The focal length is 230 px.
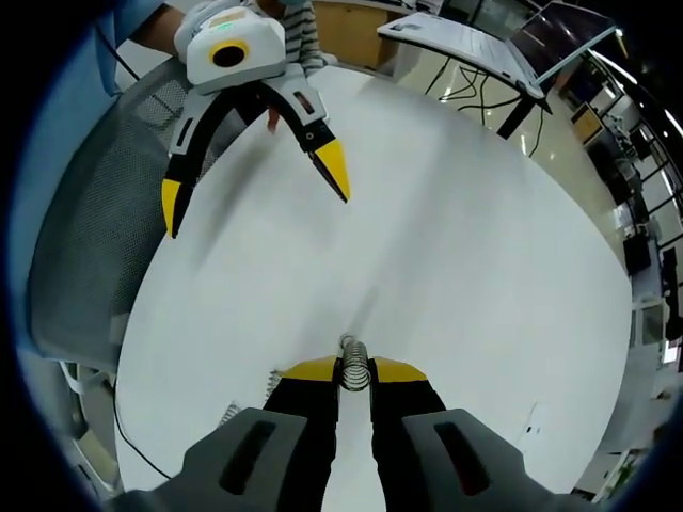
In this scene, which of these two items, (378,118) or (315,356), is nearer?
(315,356)

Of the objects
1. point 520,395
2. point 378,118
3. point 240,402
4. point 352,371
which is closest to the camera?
point 352,371

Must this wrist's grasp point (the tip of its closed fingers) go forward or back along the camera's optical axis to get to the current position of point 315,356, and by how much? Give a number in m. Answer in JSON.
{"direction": "forward", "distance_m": 0.075}

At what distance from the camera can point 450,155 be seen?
0.952 feet

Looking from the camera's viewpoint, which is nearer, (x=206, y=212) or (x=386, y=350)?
(x=386, y=350)

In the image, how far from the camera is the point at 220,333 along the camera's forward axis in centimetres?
19.7

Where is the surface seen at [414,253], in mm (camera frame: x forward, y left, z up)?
(239, -69, 8)

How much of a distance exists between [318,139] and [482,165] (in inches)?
11.04

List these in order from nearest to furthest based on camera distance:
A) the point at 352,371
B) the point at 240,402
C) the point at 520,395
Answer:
the point at 352,371, the point at 240,402, the point at 520,395

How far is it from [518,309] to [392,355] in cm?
18.2

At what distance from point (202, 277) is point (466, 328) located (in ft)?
0.978

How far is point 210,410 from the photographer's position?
0.558 feet

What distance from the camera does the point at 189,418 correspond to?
161 millimetres

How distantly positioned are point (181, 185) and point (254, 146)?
0.516ft

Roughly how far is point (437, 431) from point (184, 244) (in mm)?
290

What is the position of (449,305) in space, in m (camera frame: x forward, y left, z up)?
(0.227, -0.108, -0.049)

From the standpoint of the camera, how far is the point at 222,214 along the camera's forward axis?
232 millimetres

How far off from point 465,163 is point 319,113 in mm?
246

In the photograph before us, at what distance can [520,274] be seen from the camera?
9.72 inches

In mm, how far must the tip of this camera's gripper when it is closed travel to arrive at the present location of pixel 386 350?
93

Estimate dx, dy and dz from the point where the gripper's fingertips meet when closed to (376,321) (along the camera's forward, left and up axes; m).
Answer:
(0.090, -0.021, 0.002)

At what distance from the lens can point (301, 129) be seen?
0.489 ft

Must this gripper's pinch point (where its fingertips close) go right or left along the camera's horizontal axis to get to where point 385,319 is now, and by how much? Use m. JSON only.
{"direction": "right", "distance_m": 0.031}

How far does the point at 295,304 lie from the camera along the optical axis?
8.40 inches

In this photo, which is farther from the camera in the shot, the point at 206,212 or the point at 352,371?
the point at 206,212

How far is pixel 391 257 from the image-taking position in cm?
23.6

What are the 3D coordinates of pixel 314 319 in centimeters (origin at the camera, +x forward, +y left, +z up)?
(21.1, 3.5, -5.7)
